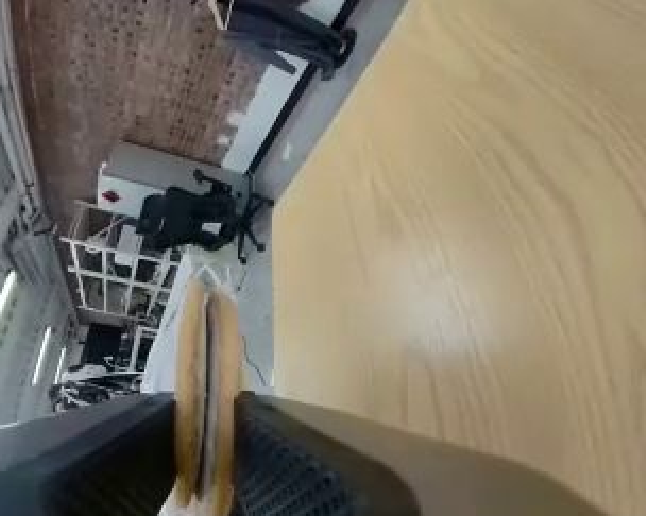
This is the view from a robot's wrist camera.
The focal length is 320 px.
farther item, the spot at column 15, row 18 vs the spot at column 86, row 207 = the spot at column 86, row 207
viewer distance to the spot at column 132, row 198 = 2.6m
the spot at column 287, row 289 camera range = 0.5m
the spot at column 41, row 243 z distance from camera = 3.4m
